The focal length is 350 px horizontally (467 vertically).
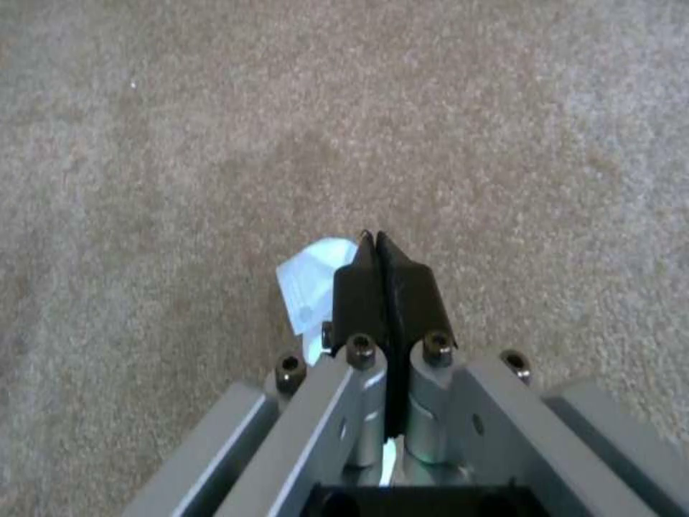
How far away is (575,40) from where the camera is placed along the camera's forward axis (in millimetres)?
299

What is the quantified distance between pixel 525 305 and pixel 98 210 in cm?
31.6

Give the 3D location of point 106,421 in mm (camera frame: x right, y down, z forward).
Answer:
(-148, 76, 214)

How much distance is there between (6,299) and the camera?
0.253 metres

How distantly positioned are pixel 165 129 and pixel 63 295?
0.407 ft

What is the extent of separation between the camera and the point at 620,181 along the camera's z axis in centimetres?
24.5

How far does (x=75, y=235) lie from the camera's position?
26.7cm

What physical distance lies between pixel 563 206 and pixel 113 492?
314 mm

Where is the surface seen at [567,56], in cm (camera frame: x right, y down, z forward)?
(18.7, -12.8, 29.2)

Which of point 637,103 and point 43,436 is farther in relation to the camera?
point 637,103

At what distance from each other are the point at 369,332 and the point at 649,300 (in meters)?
0.212

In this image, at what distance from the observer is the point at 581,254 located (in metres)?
0.226

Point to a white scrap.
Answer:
(308, 289)

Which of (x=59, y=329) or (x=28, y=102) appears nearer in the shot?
(x=59, y=329)

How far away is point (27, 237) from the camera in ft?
0.895

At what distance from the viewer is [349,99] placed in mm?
290

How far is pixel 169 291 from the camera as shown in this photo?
0.239m

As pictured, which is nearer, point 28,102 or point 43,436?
point 43,436
